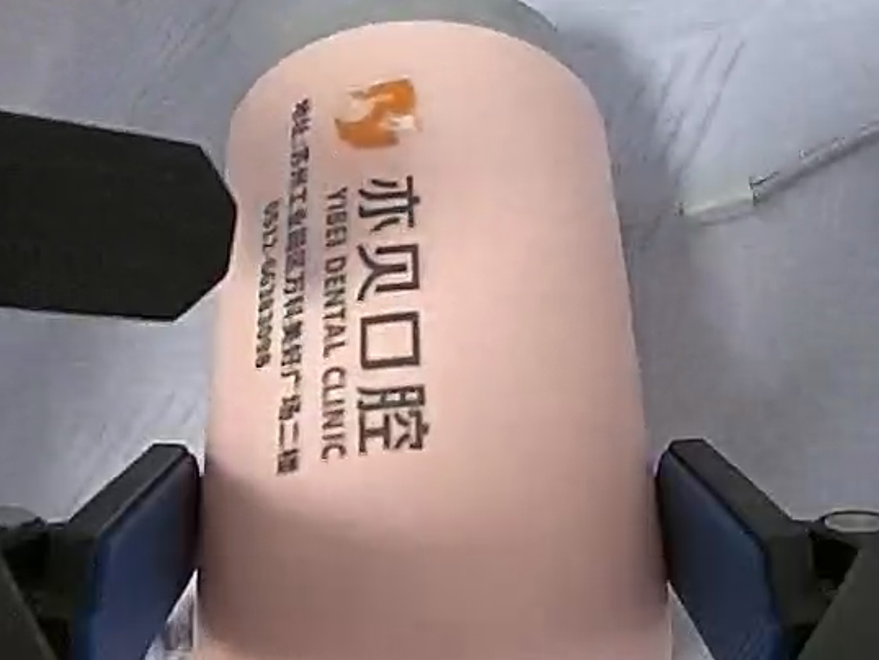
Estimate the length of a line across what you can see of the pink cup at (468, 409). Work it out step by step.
Actual size ≈ 5.0 cm
Edge pixels: (208, 409), (642, 409)
Size in the image = 642 - 208 = 434 px
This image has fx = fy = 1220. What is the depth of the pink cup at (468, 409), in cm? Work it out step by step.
Distance = focal length · actual size / size in the image = 1220 · 5.0 / 434 = 14.1 cm
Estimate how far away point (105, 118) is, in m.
0.269
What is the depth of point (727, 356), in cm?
20.6
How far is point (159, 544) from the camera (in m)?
0.119
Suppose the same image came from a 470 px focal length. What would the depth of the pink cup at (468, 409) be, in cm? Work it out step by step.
Distance = focal length · actual size / size in the image = 470 · 5.0 / 434 = 5.4 cm
